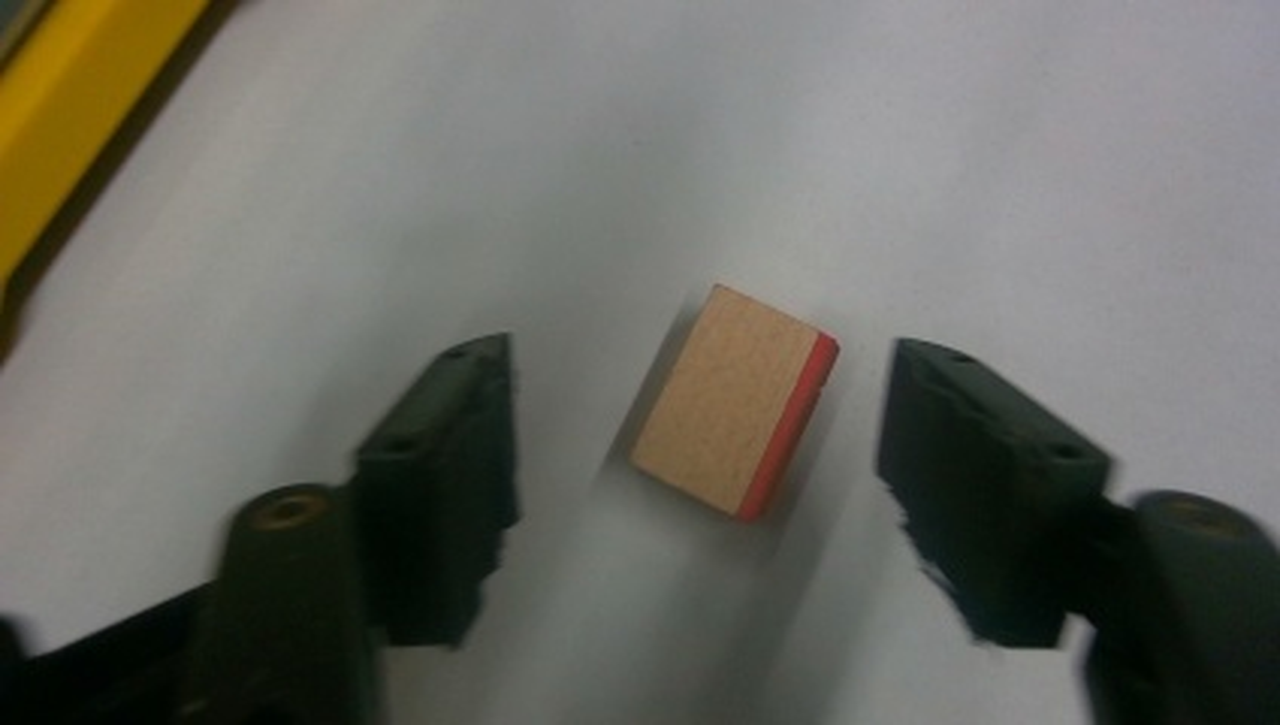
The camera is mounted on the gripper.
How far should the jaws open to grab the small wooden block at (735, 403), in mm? 24
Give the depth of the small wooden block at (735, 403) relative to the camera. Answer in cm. 11.1
